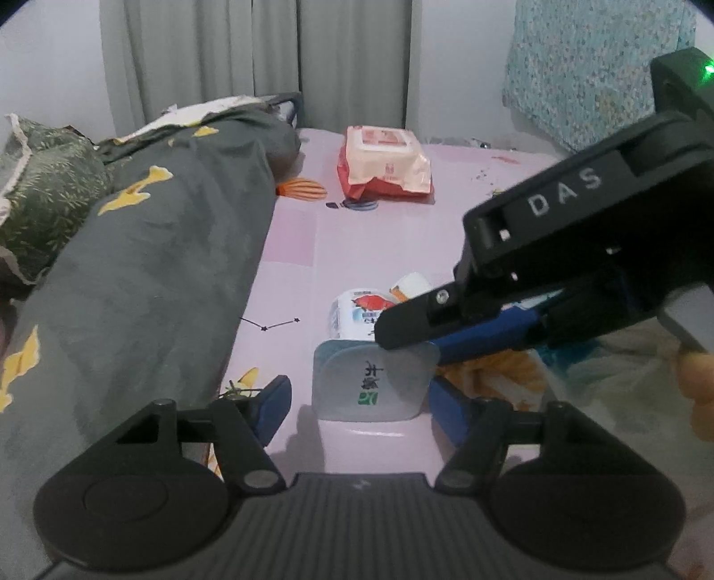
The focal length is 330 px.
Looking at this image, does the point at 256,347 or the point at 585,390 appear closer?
the point at 585,390

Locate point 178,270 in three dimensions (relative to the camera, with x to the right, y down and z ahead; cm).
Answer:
(-13.0, -2.4, 21.3)

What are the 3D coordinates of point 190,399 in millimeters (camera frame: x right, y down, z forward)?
(-97, 54, 167)

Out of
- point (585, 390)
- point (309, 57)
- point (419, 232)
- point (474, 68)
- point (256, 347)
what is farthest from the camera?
point (309, 57)

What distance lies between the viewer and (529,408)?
15.8 centimetres

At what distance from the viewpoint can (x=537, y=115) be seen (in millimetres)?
1411

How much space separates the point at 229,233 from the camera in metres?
0.263

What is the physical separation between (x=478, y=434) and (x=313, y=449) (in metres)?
0.119

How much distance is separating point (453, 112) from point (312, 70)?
996 millimetres

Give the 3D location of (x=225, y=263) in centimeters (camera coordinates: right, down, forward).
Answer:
(-10.5, -3.2, 24.4)

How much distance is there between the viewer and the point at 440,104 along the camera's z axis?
1828 millimetres

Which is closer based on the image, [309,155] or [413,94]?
[309,155]

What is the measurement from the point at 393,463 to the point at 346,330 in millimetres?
79

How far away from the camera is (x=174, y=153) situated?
0.970 ft

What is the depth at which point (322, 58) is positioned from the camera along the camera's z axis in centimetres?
178.2

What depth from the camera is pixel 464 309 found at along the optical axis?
105 millimetres

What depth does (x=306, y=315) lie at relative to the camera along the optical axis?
242 mm

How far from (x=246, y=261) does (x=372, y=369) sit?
153 millimetres

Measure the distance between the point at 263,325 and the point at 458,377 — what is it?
0.447 ft

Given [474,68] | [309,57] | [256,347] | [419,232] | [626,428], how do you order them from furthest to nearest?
[309,57] → [474,68] → [419,232] → [256,347] → [626,428]

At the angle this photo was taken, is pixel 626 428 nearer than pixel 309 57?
Yes

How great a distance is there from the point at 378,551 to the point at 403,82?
244.8 cm

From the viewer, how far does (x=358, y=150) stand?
383 mm
